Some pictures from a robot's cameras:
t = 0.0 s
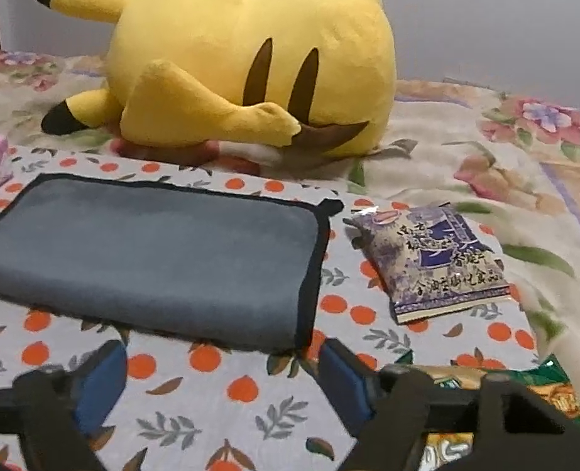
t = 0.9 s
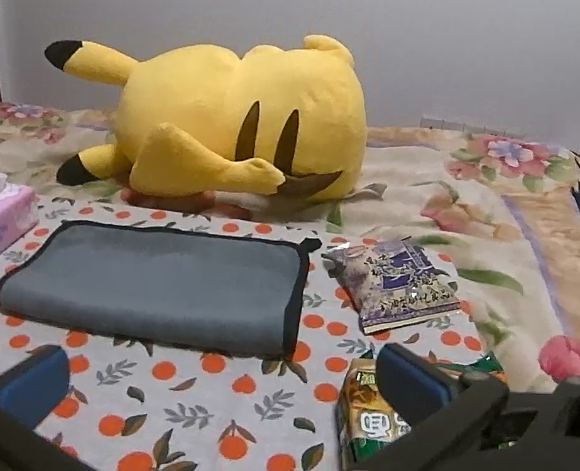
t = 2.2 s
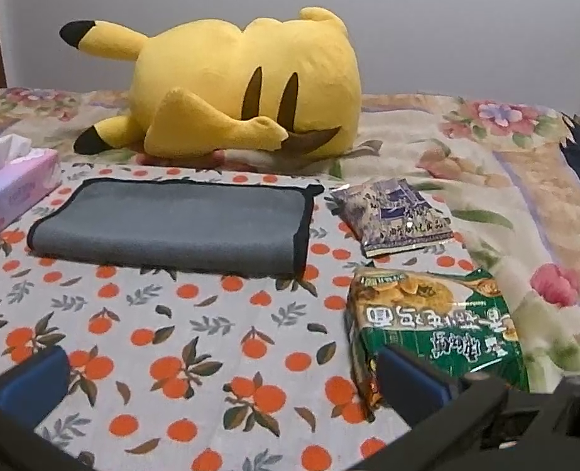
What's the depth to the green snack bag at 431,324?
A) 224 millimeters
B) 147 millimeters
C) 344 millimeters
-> C)
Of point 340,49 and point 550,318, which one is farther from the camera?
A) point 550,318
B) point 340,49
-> B)
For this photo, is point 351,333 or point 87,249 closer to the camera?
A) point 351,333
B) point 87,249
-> A)
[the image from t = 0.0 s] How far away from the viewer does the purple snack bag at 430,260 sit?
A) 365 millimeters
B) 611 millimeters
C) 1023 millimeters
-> A)
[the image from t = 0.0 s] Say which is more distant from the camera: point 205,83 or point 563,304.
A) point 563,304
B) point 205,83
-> B)
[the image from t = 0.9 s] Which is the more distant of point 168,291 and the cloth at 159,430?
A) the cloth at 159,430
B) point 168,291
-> B)
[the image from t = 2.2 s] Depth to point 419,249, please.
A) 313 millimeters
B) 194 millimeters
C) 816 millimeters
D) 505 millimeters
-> D)
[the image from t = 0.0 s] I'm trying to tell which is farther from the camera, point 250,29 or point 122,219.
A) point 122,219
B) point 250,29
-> B)
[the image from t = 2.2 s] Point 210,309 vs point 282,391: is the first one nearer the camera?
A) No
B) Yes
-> A)
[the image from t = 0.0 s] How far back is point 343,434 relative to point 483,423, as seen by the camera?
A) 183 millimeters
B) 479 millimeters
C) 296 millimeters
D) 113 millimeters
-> A)
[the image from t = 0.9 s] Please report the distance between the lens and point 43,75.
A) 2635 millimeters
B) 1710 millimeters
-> B)
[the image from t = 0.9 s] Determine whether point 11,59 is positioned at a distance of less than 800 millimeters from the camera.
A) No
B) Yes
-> A)
